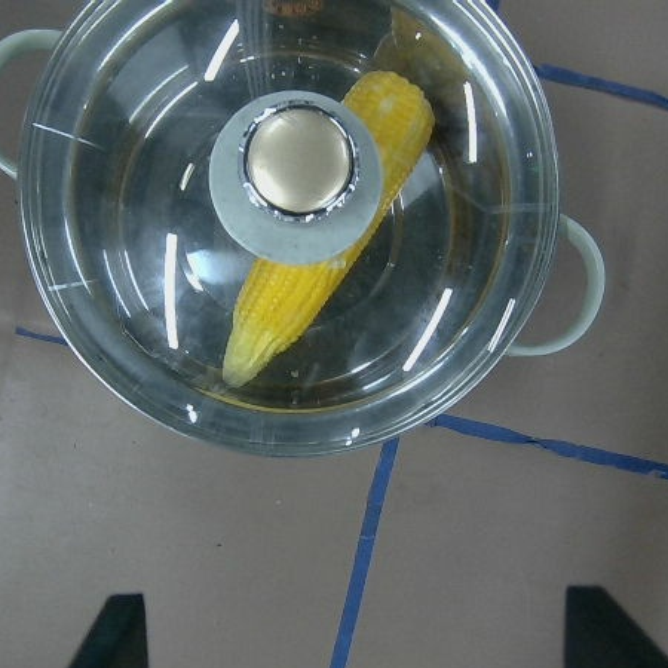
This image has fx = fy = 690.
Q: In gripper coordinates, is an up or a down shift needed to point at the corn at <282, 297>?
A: up
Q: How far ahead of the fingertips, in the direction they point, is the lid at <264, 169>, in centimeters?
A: roughly 10.2 centimeters
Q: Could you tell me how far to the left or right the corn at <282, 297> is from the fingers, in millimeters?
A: left 21 millimeters
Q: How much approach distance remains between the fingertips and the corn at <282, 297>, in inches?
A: roughly 7.4 inches
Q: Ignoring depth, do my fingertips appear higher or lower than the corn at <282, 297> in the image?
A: lower
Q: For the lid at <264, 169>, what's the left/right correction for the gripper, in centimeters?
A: left 2.5 centimeters
